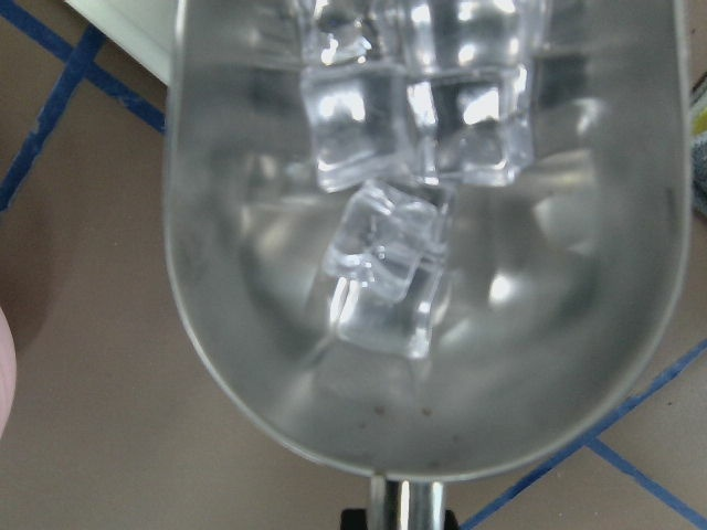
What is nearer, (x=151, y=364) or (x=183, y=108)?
(x=183, y=108)

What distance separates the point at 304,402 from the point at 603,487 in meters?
0.352

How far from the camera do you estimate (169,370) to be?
0.339 m

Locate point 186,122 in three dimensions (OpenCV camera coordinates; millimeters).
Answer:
(-54, -45, 163)

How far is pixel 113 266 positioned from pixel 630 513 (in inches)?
16.59

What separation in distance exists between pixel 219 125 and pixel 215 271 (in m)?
0.051

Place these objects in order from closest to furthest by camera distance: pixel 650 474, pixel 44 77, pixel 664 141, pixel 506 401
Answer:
pixel 506 401
pixel 664 141
pixel 44 77
pixel 650 474

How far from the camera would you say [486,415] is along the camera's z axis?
131mm

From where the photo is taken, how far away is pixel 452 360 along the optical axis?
0.509 ft

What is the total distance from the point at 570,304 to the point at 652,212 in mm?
38

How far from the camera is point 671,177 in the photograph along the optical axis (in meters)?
0.157

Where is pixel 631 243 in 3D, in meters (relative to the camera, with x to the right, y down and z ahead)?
(0.087, -0.006, 0.161)

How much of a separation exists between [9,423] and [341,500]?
0.806ft

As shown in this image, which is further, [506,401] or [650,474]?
[650,474]

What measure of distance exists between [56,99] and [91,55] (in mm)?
31

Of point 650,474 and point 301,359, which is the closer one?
point 301,359

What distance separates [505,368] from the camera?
148 mm

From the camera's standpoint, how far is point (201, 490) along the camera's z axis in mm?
386

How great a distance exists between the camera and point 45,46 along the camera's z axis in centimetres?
25.6

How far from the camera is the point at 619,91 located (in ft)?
0.550

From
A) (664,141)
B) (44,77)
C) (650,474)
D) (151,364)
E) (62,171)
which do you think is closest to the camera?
(664,141)

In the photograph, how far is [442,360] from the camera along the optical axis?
0.156 meters

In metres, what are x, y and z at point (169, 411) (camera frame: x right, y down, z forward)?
(-0.128, 0.103, 0.354)
